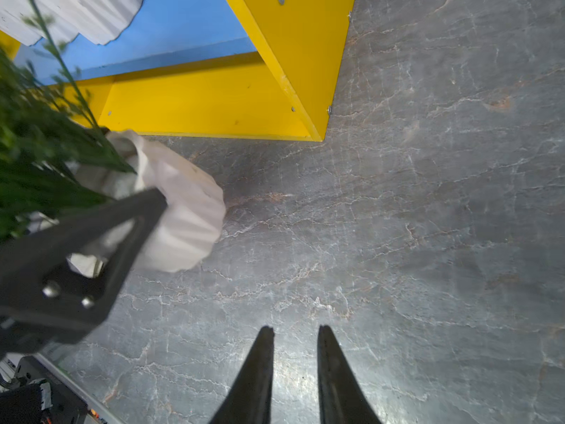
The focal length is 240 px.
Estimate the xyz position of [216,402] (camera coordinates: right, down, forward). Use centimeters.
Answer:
(-7.2, 19.3, 26.7)

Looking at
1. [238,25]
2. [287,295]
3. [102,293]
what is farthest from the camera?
[287,295]

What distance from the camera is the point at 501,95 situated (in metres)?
0.210

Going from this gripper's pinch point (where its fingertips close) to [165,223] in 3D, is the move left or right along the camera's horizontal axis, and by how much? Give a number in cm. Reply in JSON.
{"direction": "left", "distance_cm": 8.2}

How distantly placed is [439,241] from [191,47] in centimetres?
25.5

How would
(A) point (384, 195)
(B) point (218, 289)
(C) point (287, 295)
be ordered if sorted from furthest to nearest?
(B) point (218, 289), (C) point (287, 295), (A) point (384, 195)

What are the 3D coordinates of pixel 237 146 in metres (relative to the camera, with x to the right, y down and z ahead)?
(-0.063, -0.087, 0.336)

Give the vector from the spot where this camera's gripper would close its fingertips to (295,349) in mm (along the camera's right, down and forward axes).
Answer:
(9, 81, 146)

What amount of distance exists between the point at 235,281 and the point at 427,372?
206 mm

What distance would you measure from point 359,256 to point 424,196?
8.2cm

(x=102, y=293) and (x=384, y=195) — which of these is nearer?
(x=102, y=293)

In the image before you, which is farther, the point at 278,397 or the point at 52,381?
the point at 52,381

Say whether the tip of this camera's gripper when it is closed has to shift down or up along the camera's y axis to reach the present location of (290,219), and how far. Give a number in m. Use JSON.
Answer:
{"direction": "up", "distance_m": 0.041}

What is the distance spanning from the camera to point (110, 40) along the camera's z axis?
247 mm

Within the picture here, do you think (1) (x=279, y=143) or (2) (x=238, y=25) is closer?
(2) (x=238, y=25)

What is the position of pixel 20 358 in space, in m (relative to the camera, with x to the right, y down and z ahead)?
(-0.456, 0.237, 0.440)

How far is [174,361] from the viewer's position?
302mm

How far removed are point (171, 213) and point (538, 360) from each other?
0.279 m

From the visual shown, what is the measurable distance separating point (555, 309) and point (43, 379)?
0.631 metres

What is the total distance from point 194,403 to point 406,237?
28.7 centimetres

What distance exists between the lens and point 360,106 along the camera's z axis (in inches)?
10.57

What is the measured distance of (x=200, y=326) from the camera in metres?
0.297

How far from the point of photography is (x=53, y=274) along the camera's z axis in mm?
128

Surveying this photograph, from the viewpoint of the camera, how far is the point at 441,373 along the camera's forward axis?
18.9cm

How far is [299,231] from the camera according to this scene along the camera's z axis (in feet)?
0.878

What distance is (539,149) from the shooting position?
190 mm

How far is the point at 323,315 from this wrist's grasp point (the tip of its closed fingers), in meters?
0.154
